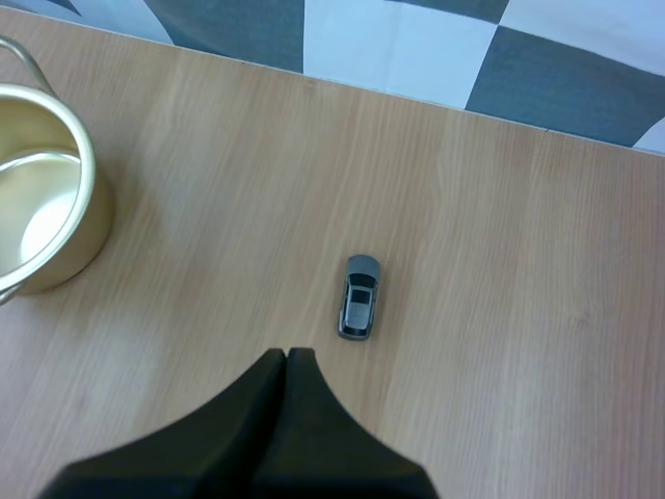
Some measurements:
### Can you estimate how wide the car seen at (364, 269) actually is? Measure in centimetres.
2.6

